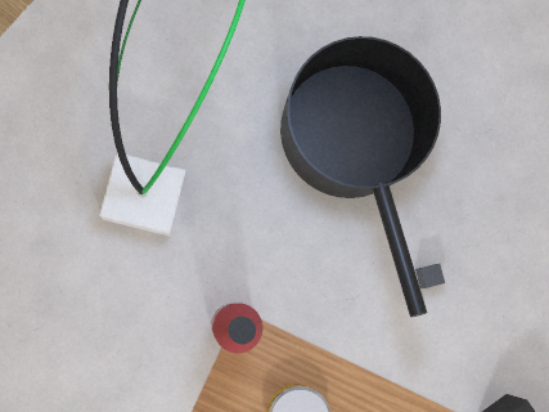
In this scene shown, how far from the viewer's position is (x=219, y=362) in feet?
3.615

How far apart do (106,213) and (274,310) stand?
0.876 feet

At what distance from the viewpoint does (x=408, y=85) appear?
113.1 centimetres

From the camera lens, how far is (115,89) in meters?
0.895

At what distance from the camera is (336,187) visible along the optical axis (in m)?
1.065

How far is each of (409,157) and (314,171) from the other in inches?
6.97

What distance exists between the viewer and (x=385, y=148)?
1158 millimetres

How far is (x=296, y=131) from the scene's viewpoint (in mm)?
1148

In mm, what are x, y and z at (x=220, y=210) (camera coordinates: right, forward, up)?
(-76, 1129, -6)

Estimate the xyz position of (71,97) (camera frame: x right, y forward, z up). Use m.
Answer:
(-0.286, 1.128, 0.153)

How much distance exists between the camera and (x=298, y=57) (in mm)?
1166

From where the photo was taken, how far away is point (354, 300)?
3.710 feet

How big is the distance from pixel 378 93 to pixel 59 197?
1.556 feet

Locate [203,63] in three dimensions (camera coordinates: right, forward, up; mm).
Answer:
(-101, 1152, 203)

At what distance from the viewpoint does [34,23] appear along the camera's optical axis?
1.136 metres
